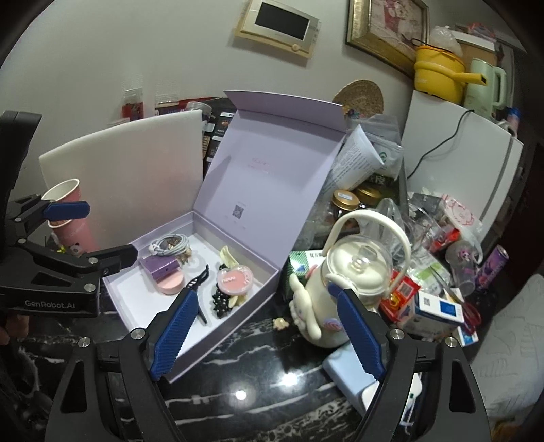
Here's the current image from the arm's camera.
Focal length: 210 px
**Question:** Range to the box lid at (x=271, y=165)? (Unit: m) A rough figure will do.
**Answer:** 0.32 metres

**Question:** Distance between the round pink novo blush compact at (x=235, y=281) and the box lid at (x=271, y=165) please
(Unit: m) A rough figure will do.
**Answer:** 0.19 metres

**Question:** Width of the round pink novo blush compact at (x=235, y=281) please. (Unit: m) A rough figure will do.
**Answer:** 0.05 metres

